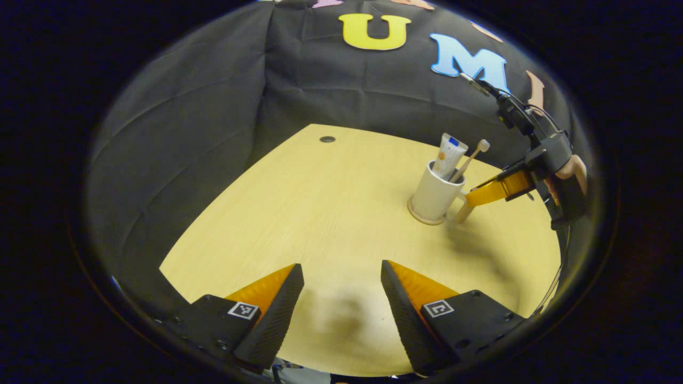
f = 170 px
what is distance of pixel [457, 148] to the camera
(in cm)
22.1
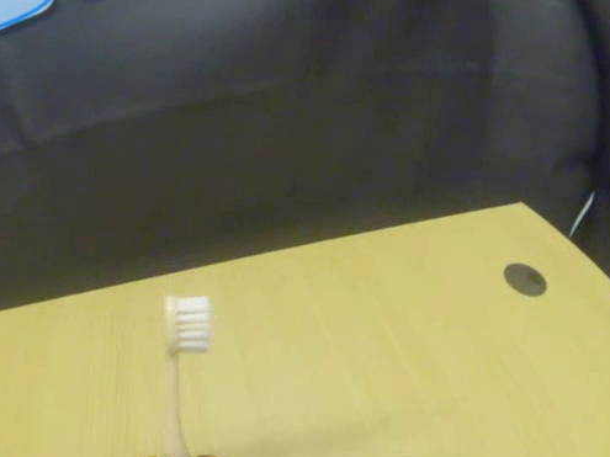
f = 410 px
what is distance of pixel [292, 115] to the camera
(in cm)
49.1
